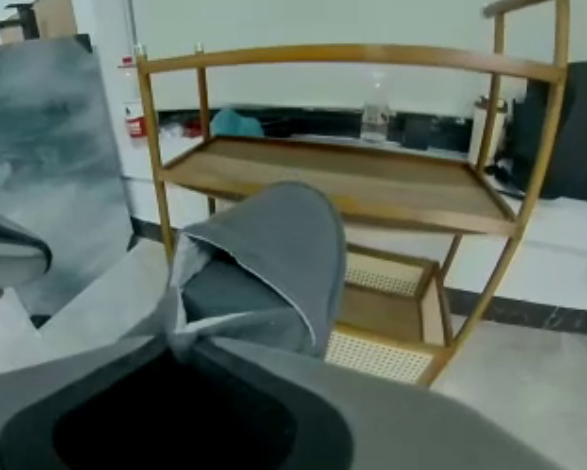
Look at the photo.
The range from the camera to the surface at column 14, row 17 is 54 centimetres.
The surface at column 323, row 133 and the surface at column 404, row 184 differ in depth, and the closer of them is the surface at column 404, row 184.
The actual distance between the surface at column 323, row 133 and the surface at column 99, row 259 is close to 85 centimetres.
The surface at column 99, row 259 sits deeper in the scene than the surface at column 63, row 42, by 35 centimetres.
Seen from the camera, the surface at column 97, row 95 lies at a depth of 65 centimetres.
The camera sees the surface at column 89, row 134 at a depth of 66 centimetres.
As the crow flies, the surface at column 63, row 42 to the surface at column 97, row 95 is 20 centimetres.
